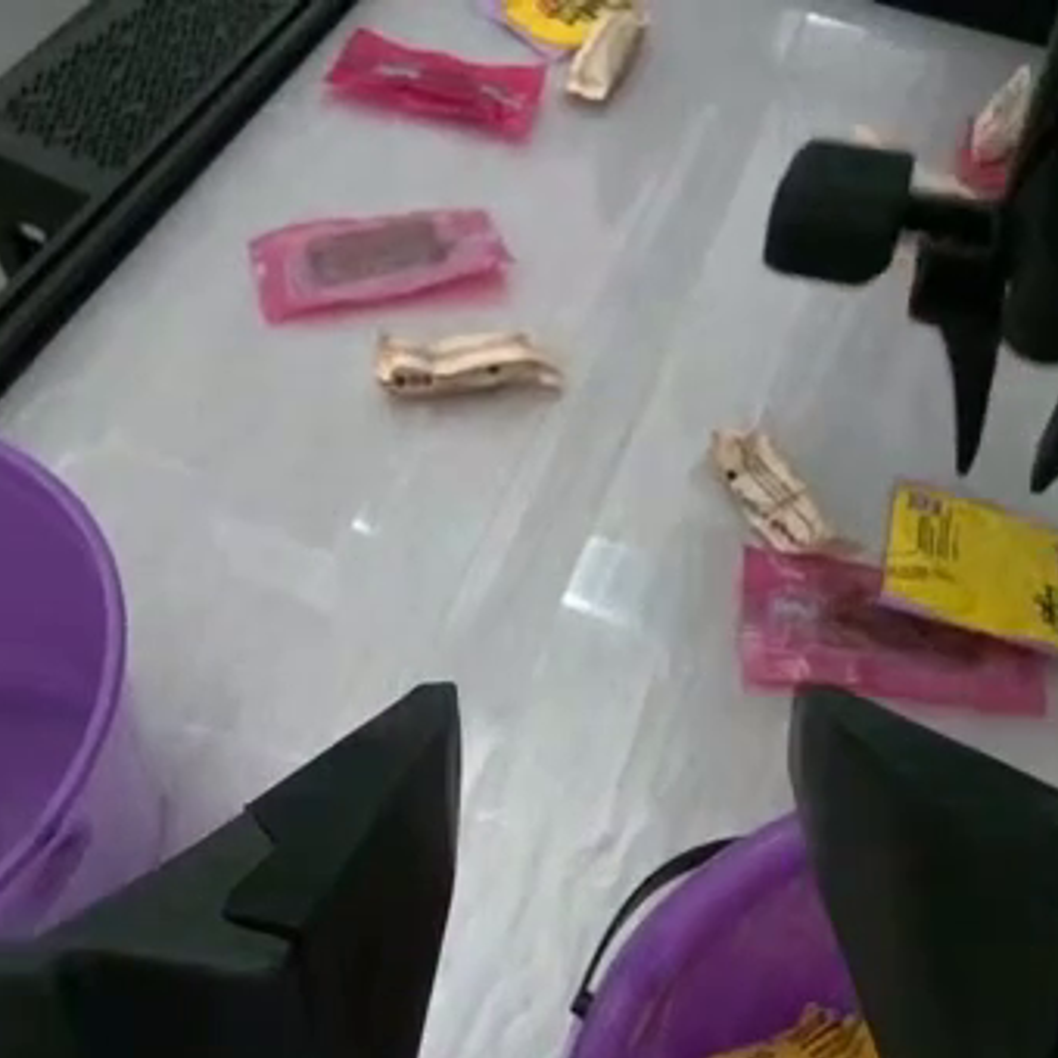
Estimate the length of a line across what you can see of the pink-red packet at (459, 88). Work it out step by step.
Real size ≈ 11.1 cm
Opposite edges: (333, 62), (537, 105)
Apparent size = √((537 − 333)² + (105 − 62)²) = 208 px
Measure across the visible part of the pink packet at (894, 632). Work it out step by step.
Real size ≈ 10.4 cm
Opposite edges: (743, 615), (1021, 647)
Apparent size = √((1021 − 743)² + (647 − 615)²) = 280 px
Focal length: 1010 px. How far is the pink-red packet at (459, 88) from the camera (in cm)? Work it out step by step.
Depth = focal length × real size ÷ apparent size = 1010 × 11.1 ÷ 208 = 53.9 cm
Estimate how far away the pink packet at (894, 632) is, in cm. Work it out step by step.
Depth = focal length × real size ÷ apparent size = 1010 × 10.4 ÷ 280 = 37.5 cm
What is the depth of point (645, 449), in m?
0.41
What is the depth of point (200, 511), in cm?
37.8
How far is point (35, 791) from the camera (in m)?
0.31
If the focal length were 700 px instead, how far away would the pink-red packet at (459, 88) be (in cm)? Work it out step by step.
Depth = focal length × real size ÷ apparent size = 700 × 11.1 ÷ 208 = 37.4 cm
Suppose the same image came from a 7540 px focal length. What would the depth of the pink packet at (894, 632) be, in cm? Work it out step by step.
Depth = focal length × real size ÷ apparent size = 7540 × 10.4 ÷ 280 = 280.1 cm
